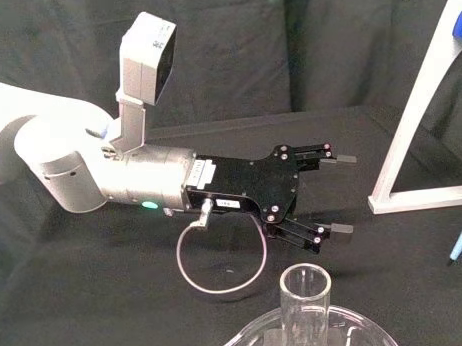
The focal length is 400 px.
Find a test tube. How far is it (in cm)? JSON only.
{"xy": [306, 283], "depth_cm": 14.0}
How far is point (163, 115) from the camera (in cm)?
76.0
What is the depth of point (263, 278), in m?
0.415
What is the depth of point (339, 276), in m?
0.416
